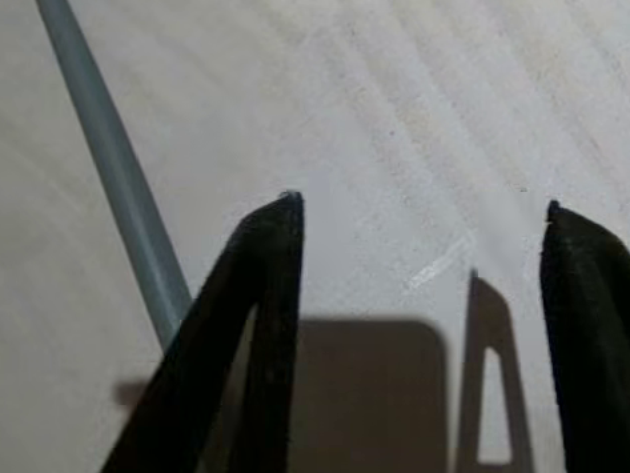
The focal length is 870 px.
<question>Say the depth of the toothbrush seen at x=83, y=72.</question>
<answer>0.192 meters</answer>
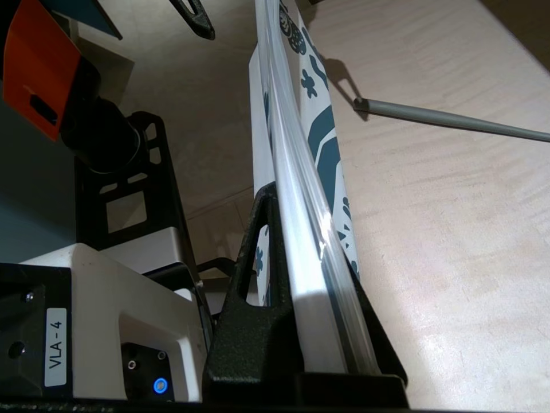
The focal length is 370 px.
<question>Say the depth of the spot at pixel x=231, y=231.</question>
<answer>1.171 meters</answer>
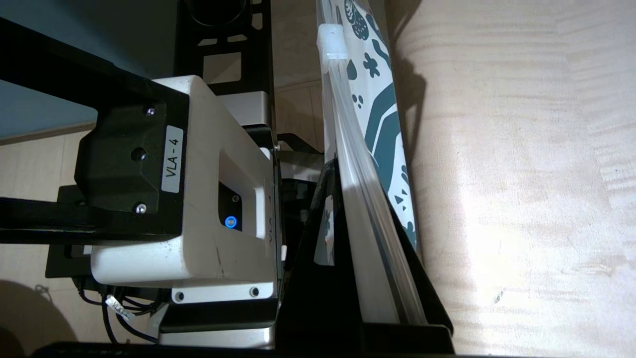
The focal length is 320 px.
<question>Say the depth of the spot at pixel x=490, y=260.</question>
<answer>0.239 meters</answer>
